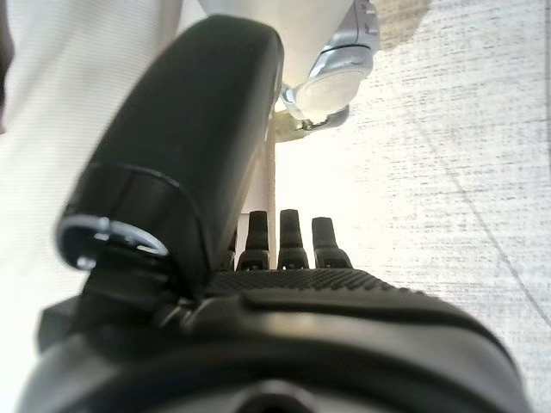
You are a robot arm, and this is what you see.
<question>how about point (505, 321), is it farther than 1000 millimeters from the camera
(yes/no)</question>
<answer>no</answer>
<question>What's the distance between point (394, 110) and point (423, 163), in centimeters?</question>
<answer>12.6 centimeters or so.</answer>
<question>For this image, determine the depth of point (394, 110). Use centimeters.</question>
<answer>Roughly 55.2 centimeters from the viewpoint.</answer>
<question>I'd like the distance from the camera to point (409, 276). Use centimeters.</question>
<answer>60.3 centimeters from the camera.</answer>
